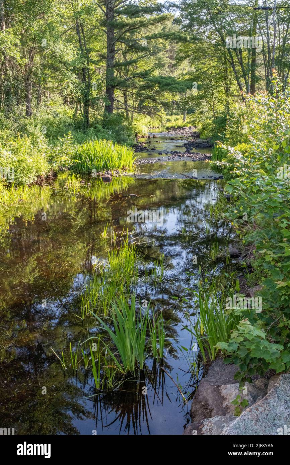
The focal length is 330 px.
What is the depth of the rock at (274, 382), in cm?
250.4
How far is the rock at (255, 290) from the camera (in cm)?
426.2
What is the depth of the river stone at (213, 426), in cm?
249.4
